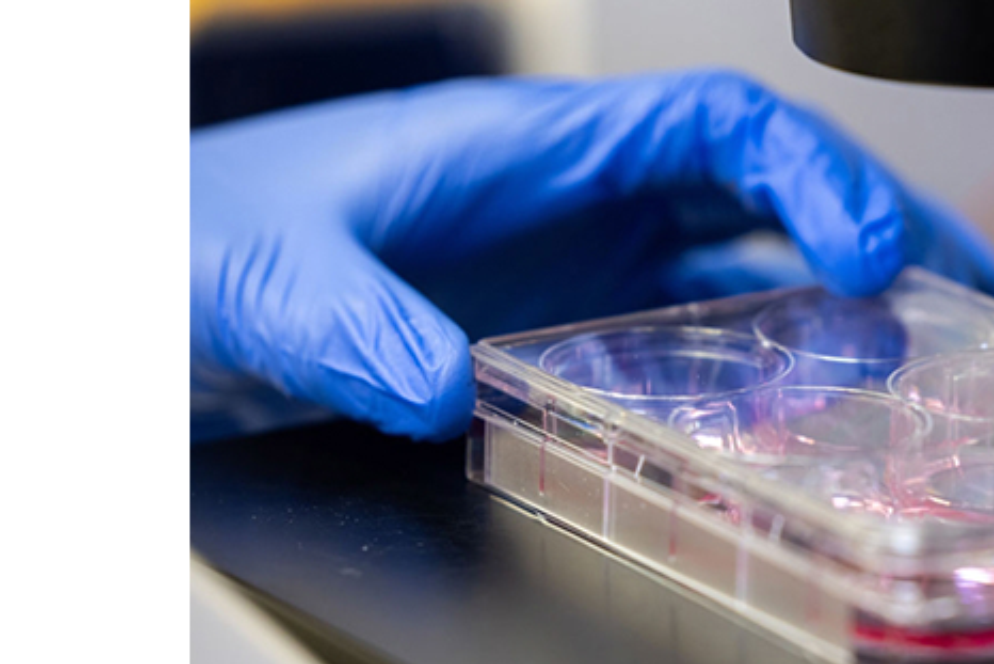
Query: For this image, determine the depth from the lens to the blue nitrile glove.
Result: The blue nitrile glove sits about 52.8 centimetres away.
